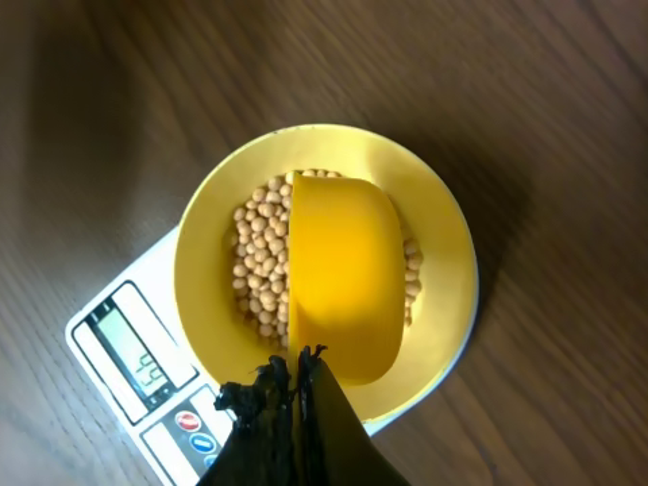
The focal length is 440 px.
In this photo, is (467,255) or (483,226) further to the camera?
(483,226)

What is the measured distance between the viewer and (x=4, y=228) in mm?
266

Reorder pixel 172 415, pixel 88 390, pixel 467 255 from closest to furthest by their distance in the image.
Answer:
pixel 467 255, pixel 172 415, pixel 88 390

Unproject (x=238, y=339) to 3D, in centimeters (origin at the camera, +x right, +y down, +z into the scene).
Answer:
(-3.9, 4.4, 19.5)

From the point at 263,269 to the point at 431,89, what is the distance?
0.468ft

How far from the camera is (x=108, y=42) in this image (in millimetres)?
265

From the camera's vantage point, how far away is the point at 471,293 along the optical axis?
0.543 feet

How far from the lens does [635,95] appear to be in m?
0.248

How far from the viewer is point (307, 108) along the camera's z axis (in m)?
0.257

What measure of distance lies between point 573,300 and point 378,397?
13.5cm

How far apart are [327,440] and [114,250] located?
0.240 m

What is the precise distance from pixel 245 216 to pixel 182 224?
3.4 centimetres

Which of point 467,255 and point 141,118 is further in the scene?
point 141,118

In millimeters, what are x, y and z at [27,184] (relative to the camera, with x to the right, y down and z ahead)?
(-193, -38, 266)

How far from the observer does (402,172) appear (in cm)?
18.0

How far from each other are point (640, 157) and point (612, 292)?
0.073 meters

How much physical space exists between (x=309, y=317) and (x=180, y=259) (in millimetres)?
88

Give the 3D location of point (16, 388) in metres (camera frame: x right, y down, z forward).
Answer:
(-0.197, 0.094, 0.262)

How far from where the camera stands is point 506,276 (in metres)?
0.249

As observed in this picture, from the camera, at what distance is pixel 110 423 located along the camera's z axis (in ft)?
0.847

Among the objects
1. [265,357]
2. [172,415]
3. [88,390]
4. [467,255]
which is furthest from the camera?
[88,390]

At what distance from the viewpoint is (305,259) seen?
0.114m
